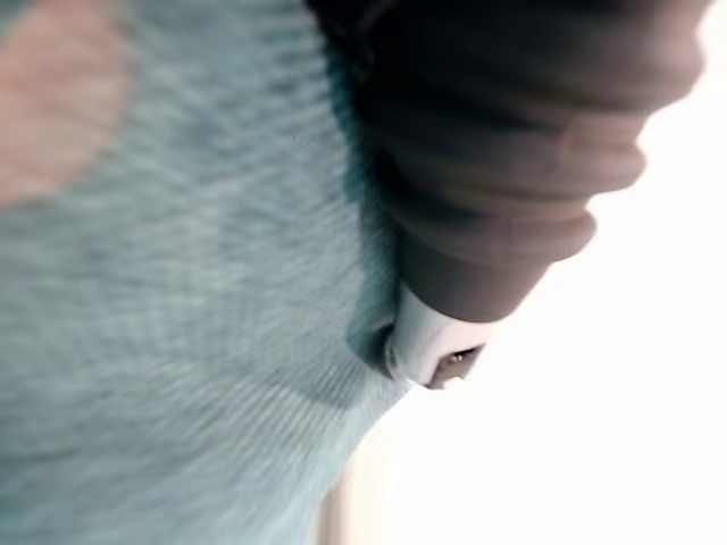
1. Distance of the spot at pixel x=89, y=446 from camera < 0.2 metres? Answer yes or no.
Yes
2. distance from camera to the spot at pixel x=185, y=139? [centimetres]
Around 8.1 centimetres
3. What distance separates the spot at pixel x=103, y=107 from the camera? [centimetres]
Around 6.8 centimetres
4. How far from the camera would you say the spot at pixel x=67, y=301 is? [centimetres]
Around 7.4 centimetres
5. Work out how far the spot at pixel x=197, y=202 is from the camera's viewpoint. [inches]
Around 3.4 inches
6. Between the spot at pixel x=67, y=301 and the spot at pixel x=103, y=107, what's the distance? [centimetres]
Around 4.1 centimetres
